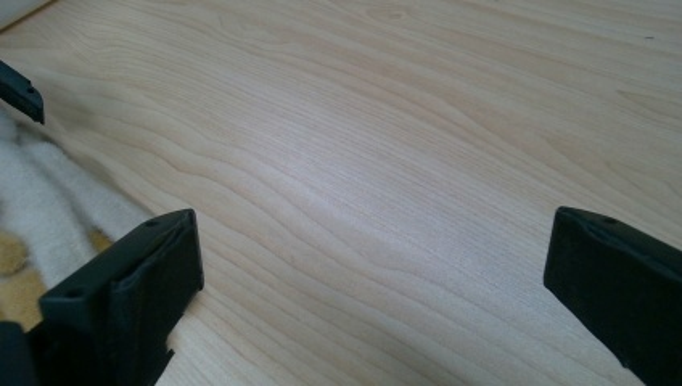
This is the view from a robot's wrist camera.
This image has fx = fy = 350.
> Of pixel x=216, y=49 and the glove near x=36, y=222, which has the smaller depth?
The glove near x=36, y=222.
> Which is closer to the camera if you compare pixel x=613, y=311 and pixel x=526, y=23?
Pixel x=613, y=311.
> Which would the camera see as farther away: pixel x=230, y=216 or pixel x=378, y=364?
Pixel x=230, y=216.
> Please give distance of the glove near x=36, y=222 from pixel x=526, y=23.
32.0 cm.
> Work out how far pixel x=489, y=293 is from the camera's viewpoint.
15.8 cm.
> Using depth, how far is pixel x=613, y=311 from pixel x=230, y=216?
16.7 cm.
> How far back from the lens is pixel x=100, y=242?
17.0 cm.
